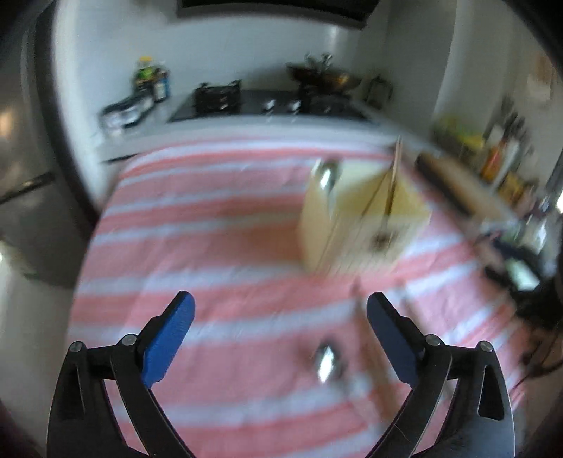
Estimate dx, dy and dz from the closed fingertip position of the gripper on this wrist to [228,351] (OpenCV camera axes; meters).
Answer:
(-0.063, 0.112, 0.106)

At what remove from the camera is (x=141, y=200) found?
39.6 cm

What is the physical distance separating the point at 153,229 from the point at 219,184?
0.557 ft

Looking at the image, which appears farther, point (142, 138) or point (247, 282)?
point (142, 138)

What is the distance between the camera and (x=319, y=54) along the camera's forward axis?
0.82 metres

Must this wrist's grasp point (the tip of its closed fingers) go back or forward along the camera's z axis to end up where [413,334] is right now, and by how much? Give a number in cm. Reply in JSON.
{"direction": "back", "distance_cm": 6.2}

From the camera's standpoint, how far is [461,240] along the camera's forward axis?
0.40 m

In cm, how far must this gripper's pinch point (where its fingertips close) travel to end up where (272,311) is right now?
16.6

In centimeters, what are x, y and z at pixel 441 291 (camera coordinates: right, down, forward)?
(30.4, 10.9, 31.4)

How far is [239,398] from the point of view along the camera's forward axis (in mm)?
198

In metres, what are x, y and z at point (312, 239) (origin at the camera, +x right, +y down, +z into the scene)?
(0.047, 0.009, 0.308)

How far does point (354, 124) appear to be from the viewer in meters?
0.66

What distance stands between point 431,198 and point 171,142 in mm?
740

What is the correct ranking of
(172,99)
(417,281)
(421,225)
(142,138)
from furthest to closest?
(172,99)
(142,138)
(417,281)
(421,225)

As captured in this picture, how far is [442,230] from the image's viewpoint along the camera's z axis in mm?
415

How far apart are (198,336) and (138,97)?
827 mm

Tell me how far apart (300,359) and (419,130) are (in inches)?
39.78

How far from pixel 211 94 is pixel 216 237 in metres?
0.61

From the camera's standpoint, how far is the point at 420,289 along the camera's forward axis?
316mm

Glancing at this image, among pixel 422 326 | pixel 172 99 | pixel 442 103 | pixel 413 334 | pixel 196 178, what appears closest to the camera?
pixel 413 334

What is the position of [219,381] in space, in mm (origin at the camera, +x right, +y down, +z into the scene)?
(-72, 178, 210)

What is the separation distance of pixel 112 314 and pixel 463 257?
0.69m

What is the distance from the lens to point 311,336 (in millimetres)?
260

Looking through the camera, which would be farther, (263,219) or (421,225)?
(263,219)

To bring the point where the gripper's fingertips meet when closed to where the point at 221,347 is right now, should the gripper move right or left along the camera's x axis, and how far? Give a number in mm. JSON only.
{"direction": "left", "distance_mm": 73}

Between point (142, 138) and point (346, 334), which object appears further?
point (142, 138)

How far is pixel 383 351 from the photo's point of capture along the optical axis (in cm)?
24.5
